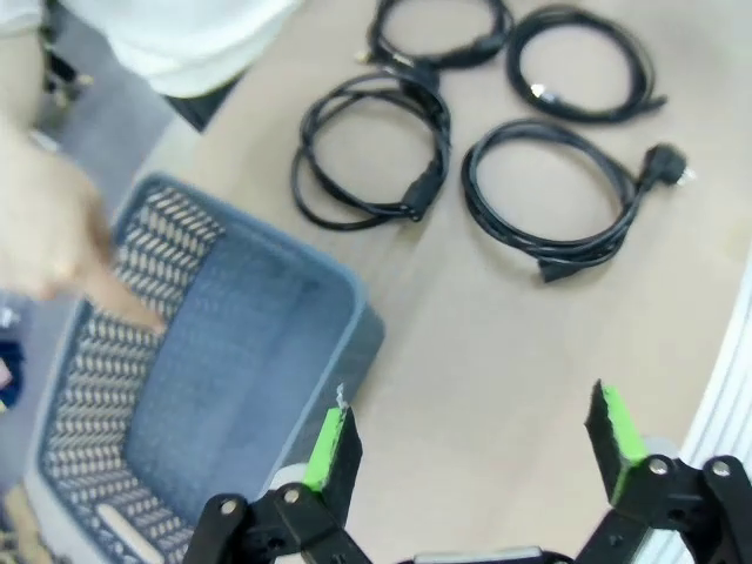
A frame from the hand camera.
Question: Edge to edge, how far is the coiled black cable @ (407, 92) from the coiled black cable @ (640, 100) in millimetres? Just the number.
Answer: 72

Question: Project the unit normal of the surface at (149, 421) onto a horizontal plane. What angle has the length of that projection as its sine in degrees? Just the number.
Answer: 1

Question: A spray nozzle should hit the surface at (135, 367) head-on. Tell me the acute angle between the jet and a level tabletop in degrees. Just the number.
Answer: 3

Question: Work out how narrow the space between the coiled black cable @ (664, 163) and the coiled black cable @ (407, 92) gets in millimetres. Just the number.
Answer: 12

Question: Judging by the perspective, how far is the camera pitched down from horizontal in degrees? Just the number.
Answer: 72

